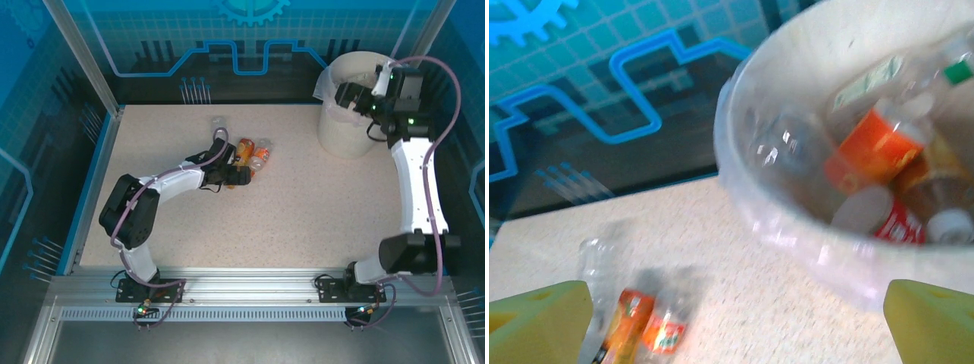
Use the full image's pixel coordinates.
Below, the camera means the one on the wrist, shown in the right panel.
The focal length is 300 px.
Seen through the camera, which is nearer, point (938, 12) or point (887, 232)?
point (887, 232)

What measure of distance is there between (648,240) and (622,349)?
206 mm

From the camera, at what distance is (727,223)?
0.55m

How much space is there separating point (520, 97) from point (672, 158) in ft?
0.88

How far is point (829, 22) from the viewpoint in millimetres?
296

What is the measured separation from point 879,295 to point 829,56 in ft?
0.81

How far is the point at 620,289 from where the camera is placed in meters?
0.56

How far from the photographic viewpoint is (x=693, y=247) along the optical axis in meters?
0.55

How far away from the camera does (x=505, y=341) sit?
0.199 feet

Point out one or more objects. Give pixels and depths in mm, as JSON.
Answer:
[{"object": "bin", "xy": [792, 228], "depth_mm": 186}]

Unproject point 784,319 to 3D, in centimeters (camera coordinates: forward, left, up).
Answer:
(42.6, -7.5, -19.3)

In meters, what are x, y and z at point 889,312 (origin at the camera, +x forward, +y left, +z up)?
(0.091, -0.049, -0.039)

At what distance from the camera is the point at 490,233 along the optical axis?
2.702 feet

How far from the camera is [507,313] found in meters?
0.07

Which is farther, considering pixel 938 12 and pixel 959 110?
pixel 959 110

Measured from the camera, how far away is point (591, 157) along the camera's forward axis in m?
0.60

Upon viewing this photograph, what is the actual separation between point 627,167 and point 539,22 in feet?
0.99
